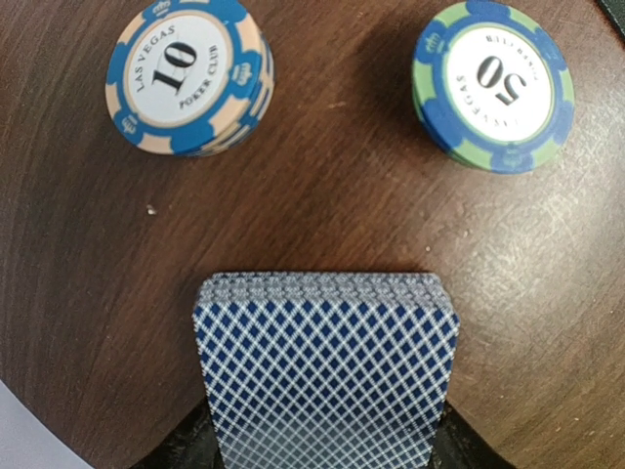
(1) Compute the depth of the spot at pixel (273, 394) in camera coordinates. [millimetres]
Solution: 71 millimetres
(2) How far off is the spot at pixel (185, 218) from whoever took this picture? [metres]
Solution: 0.080 metres
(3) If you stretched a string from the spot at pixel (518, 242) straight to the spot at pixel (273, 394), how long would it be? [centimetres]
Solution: 7.4 centimetres
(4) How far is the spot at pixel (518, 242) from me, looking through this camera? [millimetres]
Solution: 78 millimetres
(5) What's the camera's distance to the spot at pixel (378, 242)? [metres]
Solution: 0.079 metres
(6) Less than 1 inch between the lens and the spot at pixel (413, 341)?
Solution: no
